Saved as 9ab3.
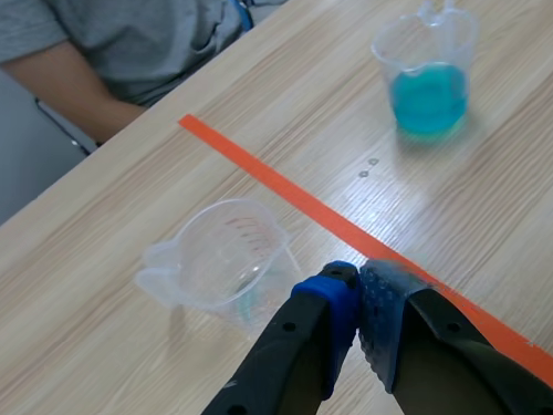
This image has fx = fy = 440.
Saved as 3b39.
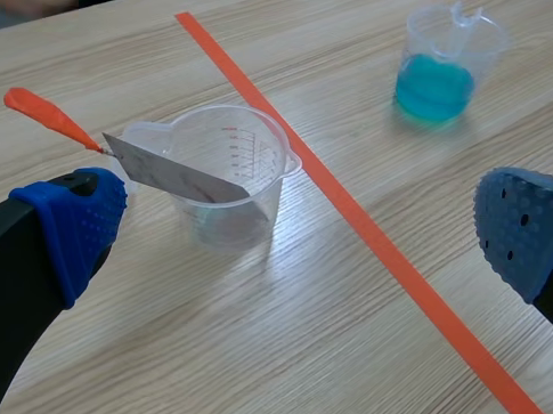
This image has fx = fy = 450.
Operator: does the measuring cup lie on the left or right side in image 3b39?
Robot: right
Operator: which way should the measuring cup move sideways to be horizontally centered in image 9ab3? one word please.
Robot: left
